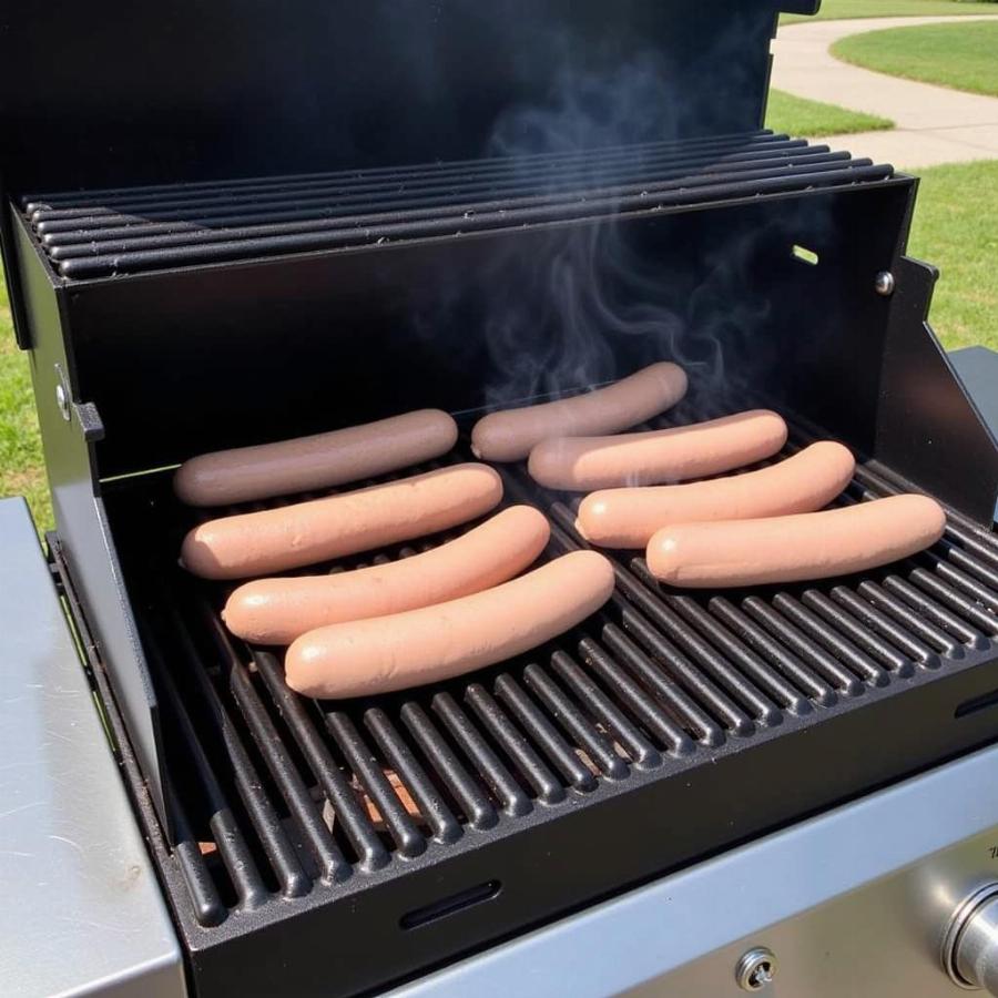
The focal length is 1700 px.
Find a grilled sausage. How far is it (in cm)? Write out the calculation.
Location: (449, 633)
Opposite edges: (287, 682), (611, 582)
Size in pixels = √((611 − 287)² + (682 − 582)²) = 339 px
Actual size ≈ 15.3 cm
Depth = focal length × actual size ÷ size in pixels = 1700 × 15.3 ÷ 339 = 76.7 cm
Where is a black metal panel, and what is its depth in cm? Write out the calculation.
Location: (532, 332)
Opposite edges: (80, 345), (925, 305)
Size in pixels = √((925 − 80)² + (345 − 305)²) = 846 px
Actual size ≈ 48.2 cm
Depth = focal length × actual size ÷ size in pixels = 1700 × 48.2 ÷ 846 = 96.9 cm
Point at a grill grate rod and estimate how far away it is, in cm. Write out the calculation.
Location: (465, 224)
Opposite edges: (59, 271), (884, 171)
Size in pixels = √((884 − 59)² + (271 − 171)²) = 831 px
Actual size ≈ 39.3 cm
Depth = focal length × actual size ÷ size in pixels = 1700 × 39.3 ÷ 831 = 80.4 cm
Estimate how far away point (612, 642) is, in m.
0.813
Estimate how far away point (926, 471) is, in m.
0.946
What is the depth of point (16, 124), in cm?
84.6
